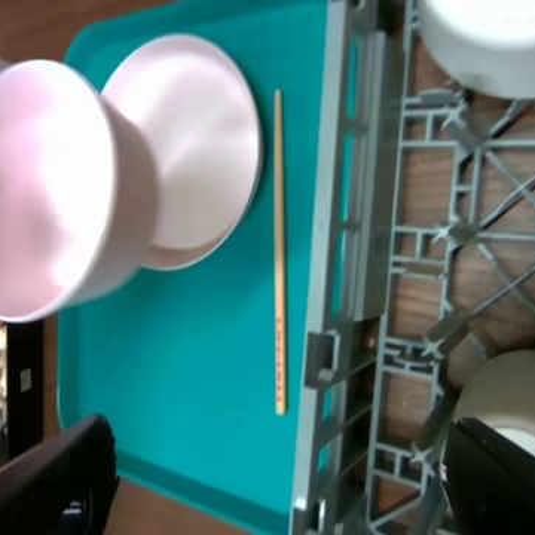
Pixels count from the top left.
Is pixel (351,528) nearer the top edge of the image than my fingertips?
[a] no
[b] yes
a
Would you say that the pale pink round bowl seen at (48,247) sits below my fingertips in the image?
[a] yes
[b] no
b
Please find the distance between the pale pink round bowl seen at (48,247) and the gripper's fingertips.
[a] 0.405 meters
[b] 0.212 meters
b
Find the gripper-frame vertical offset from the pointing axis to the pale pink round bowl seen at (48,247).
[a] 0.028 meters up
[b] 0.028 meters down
b
